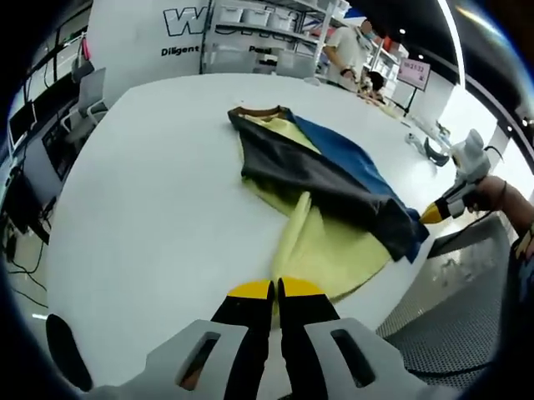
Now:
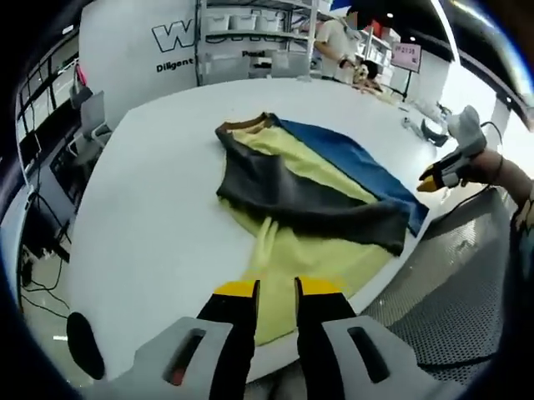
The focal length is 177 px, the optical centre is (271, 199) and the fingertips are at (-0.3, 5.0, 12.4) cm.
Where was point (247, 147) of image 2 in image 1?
[266, 129]
